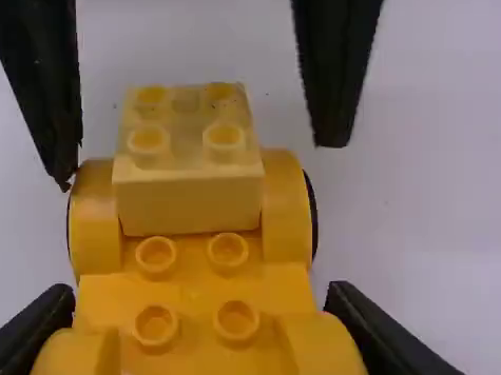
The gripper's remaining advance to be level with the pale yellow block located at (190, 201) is 7 millimetres.
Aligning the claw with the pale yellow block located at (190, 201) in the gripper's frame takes 4 millimetres left and 24 millimetres up.
